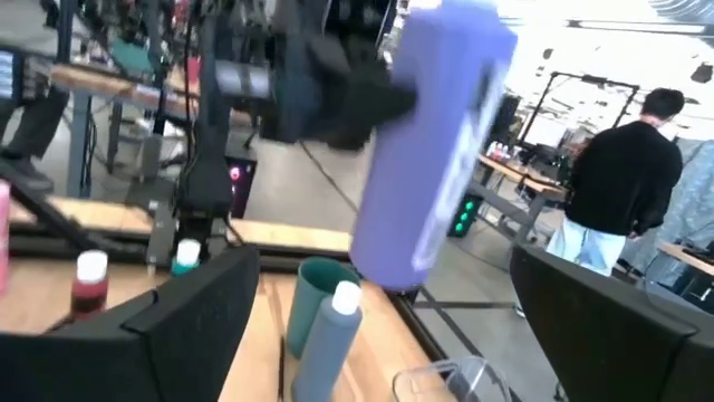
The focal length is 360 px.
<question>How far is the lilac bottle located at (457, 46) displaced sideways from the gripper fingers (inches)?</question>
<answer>Right 1.1 in</answer>
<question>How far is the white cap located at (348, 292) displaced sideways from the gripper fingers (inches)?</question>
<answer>Left 0.7 in</answer>
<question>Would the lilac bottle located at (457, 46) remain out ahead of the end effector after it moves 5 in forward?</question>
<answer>No</answer>
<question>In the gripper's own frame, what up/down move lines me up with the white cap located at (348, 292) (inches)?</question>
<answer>Down 7.0 in</answer>
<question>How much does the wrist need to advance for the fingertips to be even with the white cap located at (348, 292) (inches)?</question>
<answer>Around 9.3 in</answer>
